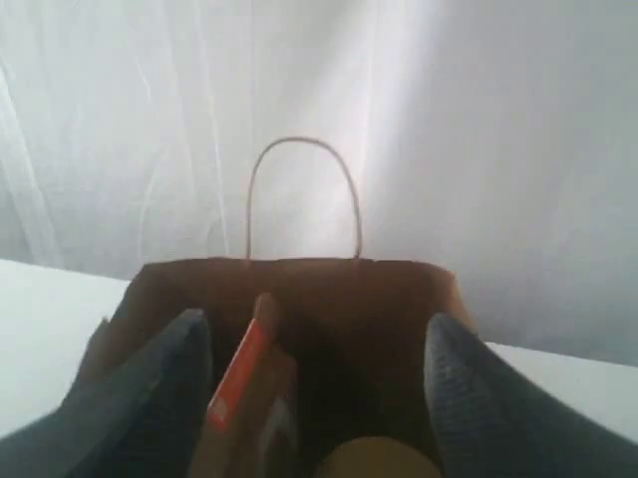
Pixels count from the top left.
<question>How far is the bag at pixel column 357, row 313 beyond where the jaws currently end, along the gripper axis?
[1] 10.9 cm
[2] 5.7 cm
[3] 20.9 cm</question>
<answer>3</answer>
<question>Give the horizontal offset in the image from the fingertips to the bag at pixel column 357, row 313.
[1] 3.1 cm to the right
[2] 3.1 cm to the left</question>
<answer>1</answer>
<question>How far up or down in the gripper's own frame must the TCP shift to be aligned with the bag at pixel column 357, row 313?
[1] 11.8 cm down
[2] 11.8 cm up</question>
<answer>1</answer>
